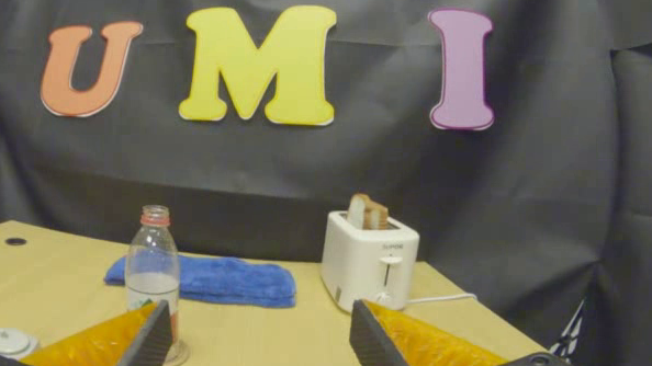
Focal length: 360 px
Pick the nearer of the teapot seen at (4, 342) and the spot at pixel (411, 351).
The spot at pixel (411, 351)
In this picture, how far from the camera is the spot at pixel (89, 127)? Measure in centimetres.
75.7 centimetres
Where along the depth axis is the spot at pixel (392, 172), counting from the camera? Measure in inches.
28.9 inches
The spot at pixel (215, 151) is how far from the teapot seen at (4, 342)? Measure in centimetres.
62.1 centimetres
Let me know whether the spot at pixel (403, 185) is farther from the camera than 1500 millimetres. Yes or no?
No
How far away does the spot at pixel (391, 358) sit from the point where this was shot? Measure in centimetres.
10.0 centimetres
